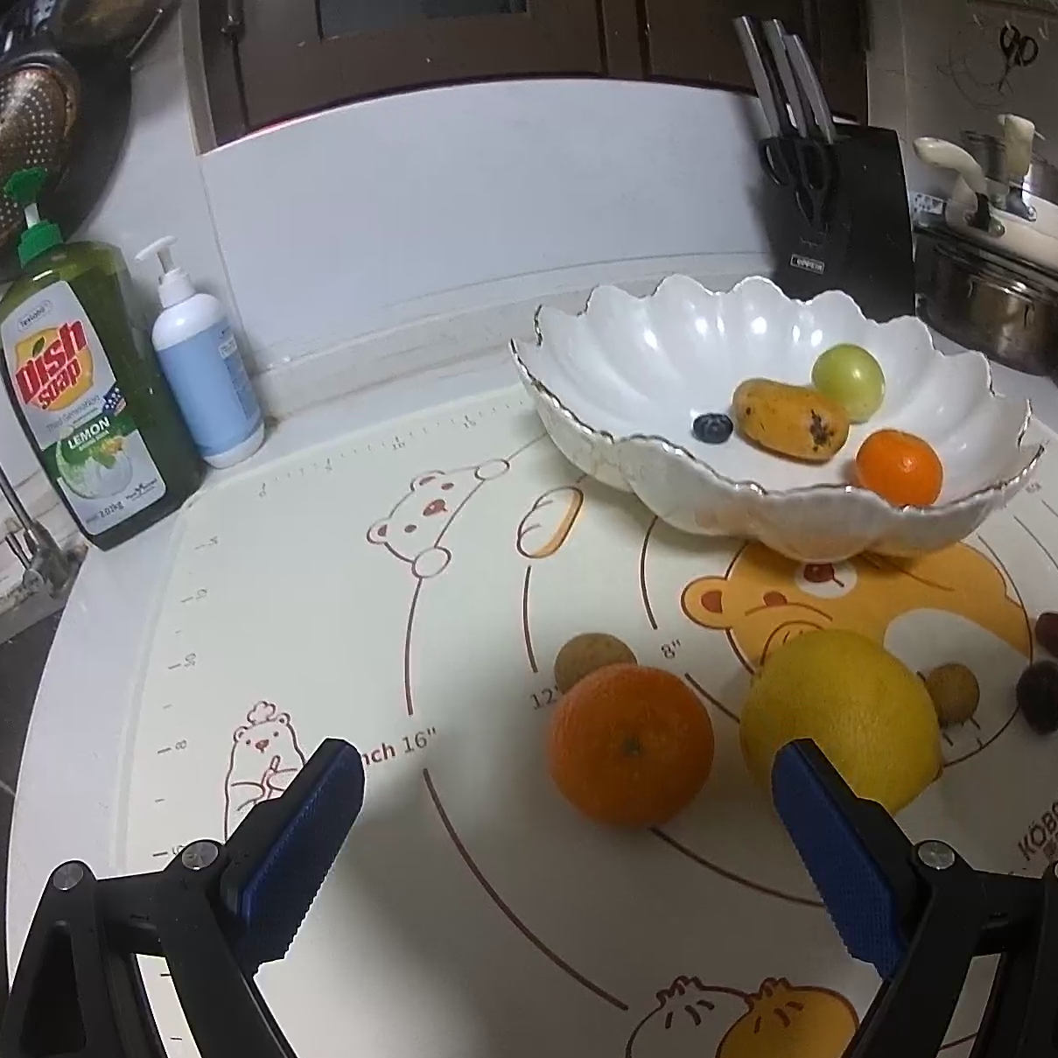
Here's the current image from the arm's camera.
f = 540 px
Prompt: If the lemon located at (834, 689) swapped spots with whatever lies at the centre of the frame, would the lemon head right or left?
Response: left

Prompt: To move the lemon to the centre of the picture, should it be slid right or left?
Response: left

